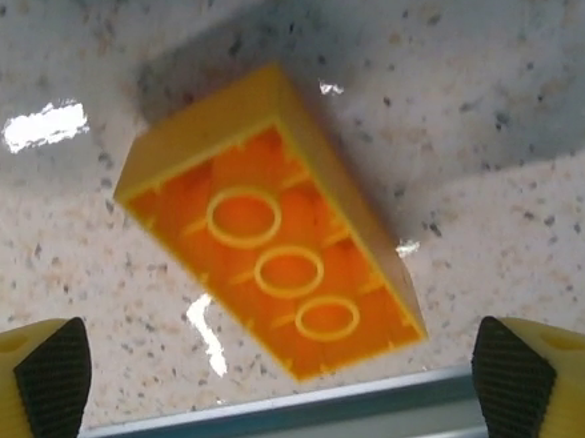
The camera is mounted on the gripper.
<question>Please report the left/right offset of the aluminium rail at pixel [285, 432] from the gripper.</question>
<answer>3 mm to the right</answer>
<question>need to line up on the upturned orange brick at pixel [279, 245], how much each way</question>
<answer>0 mm to the left; 15 mm up</answer>
<question>Along the approach axis, how far is the upturned orange brick at pixel [279, 245] ahead of the jaws?</question>
<answer>9 mm</answer>
<question>Given the gripper's current pointing direction, how far ahead of the fingertips is the aluminium rail at pixel [285, 432]?</question>
<answer>59 mm</answer>
